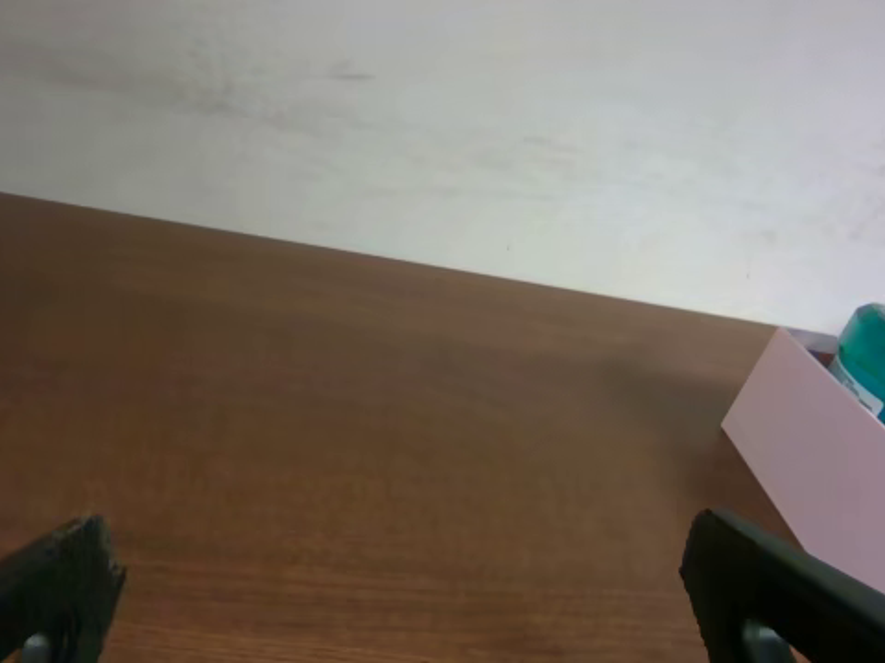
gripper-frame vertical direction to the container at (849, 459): Down.
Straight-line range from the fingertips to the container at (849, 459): 369 mm.
